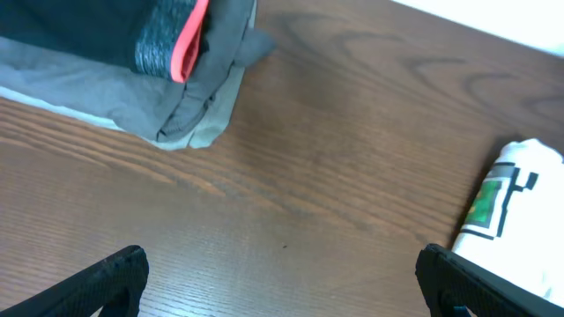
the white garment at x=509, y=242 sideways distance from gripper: right by 26.7 cm
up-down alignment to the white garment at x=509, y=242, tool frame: down by 16.4 cm
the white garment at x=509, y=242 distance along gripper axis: 18.7 cm
